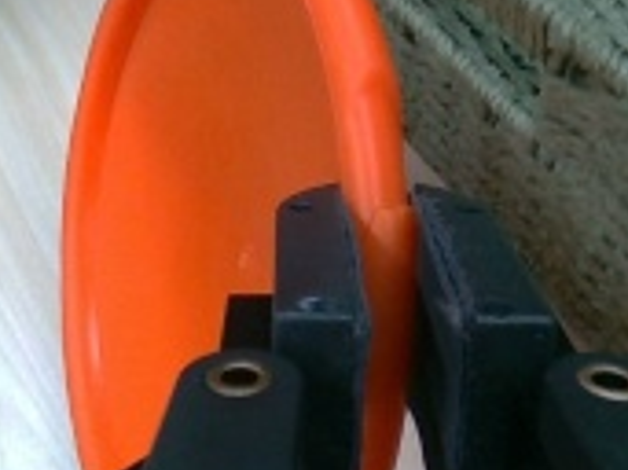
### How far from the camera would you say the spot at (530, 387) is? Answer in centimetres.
From the viewpoint of this photo, the spot at (530, 387) is 7.5cm away.

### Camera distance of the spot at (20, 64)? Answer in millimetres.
Relative to the camera, the spot at (20, 64) sits at a depth of 357mm.

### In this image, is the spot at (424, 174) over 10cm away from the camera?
Yes

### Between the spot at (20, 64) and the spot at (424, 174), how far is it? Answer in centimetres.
The spot at (424, 174) and the spot at (20, 64) sit about 19.1cm from each other.

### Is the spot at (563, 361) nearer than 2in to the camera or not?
No

